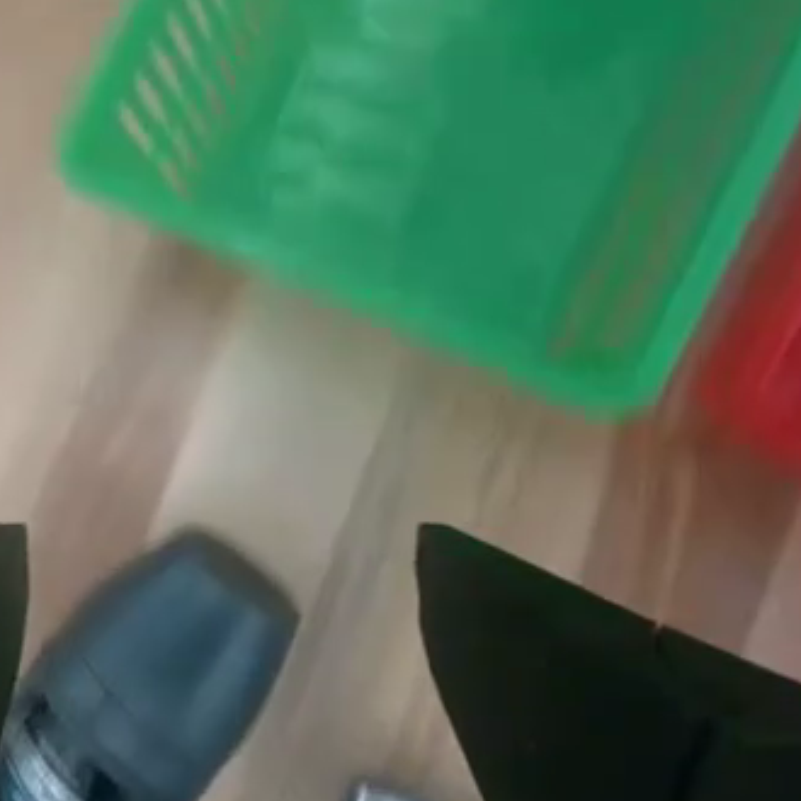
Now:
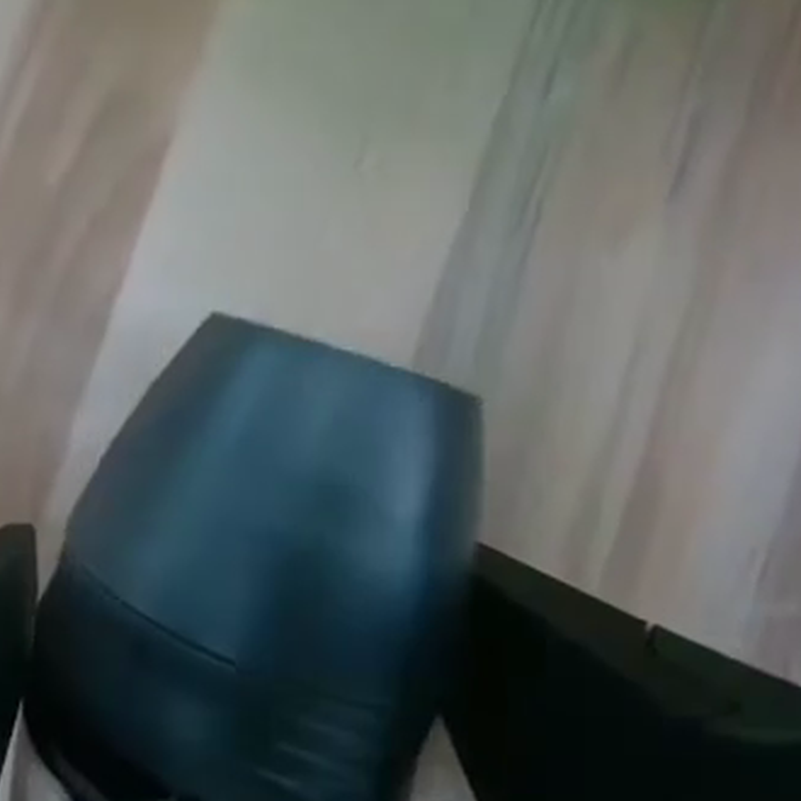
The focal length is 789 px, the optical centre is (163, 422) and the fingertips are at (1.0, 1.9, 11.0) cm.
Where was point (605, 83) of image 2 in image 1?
[440, 434]
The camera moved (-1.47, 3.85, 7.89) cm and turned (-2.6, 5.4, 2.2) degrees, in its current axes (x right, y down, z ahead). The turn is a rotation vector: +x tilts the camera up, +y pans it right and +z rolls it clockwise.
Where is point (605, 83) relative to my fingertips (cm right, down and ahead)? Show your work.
In image 1: (440, 434)
Lens distortion: small
Corrected for the turn = (440, 434) rotated by (2.6, -5.4, -2.2) degrees = (359, 389)
Shift in y = 389 − 83 = 306 px
Pixels from centre = 389 − 422 = -33 px
Depth = (focal length × move down − pixels from centre × move ahead) ÷ shift = (789 × 3.85 − (-33) × 7.89) ÷ 306 = (3037.65 − (-260.37)) ÷ 306 = 3298.02 ÷ 306 = 10.8 cm
Right of the camera = (x − centre x) × depth ÷ focal length = (605 − 163) × 10.8 ÷ 789 = 6.1 cm
Down from the camera = (y − centre y) × depth ÷ focal length = (83 − 422) × 10.8 ÷ 789 = -4.6 cm
Offset = (right, down, depth) − fingertips = (6.1, -4.6, 10.8) − (1.0, 1.9, 11.0) = (5.1, -6.5, -0.2) cm
Between the fingers? no
